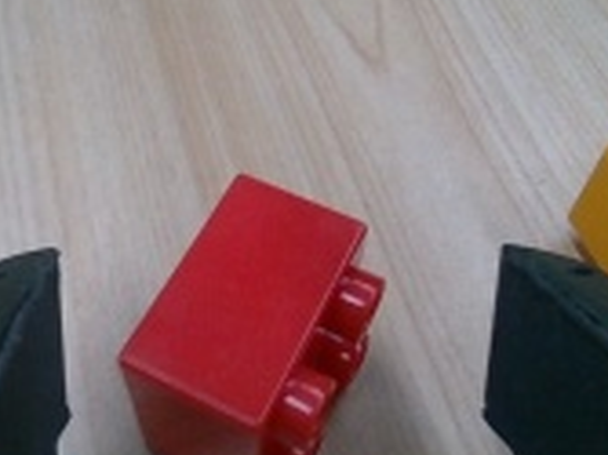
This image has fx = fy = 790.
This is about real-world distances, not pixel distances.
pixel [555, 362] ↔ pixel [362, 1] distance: 11 centimeters
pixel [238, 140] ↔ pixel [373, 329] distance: 5 centimeters
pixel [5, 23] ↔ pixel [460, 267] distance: 11 centimeters
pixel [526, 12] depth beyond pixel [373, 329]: 4 centimeters
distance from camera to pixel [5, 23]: 17 centimeters
